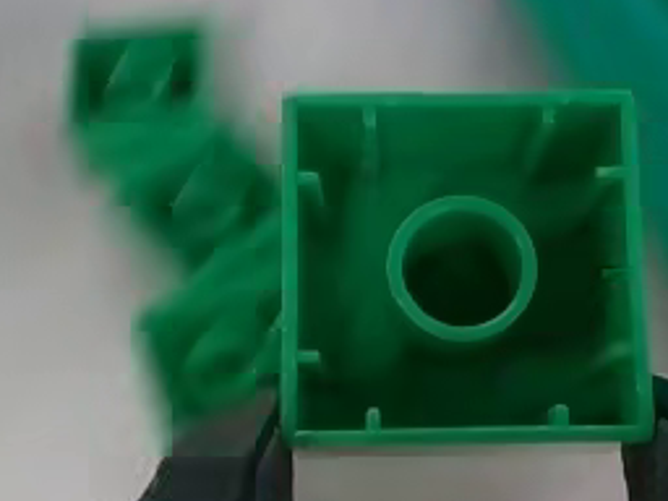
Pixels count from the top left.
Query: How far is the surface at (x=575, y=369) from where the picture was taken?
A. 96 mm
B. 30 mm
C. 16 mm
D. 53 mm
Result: A
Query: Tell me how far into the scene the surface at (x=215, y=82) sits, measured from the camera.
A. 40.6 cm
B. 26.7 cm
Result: B
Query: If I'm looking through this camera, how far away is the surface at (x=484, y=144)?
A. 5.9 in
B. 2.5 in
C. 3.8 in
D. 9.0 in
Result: C
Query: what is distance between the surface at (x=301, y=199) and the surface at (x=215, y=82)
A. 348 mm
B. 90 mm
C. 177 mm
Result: C
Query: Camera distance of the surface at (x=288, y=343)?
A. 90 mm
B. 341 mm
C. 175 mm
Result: A
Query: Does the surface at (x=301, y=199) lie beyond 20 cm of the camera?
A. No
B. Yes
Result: A
